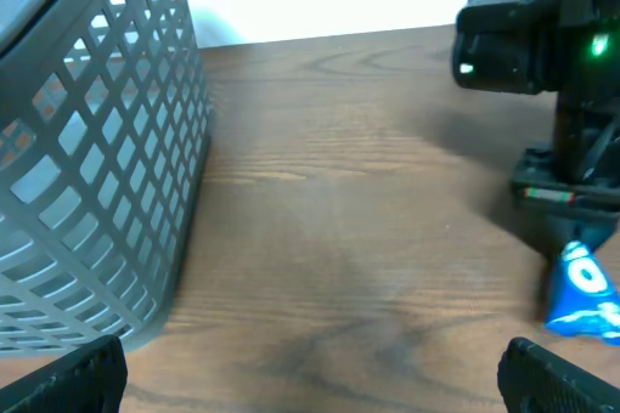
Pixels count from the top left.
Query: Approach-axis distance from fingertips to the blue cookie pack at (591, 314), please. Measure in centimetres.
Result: 15.3 centimetres.
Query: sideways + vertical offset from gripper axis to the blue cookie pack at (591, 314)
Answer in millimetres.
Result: 204 millimetres right; 114 millimetres down.
